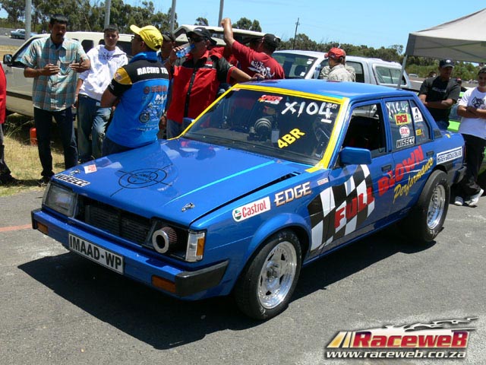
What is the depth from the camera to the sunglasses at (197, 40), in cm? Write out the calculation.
Edges: (189, 41), (204, 40)
True size across the line of sight ≈ 13.5 cm
Size in the image = √((204 − 189)² + (41 − 40)²) = 15 px
Focal length ≈ 560 px
Depth = focal length × true size / size in the image = 560 × 13.5 / 15 = 504.0 cm
